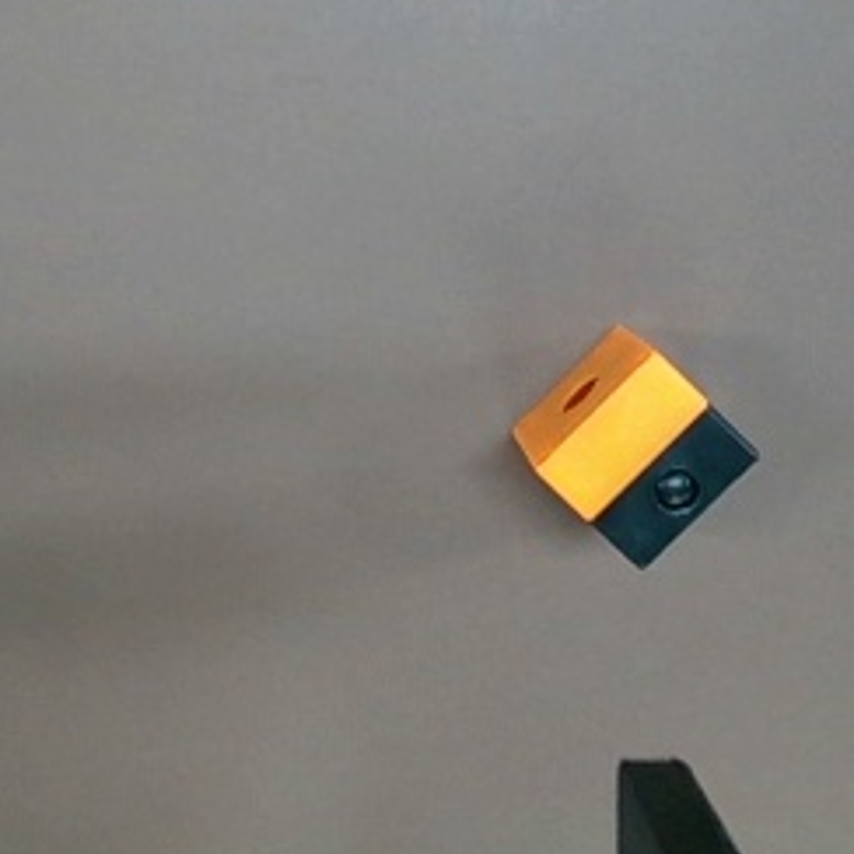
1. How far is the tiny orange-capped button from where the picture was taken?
562 mm.
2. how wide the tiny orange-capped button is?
71 mm.
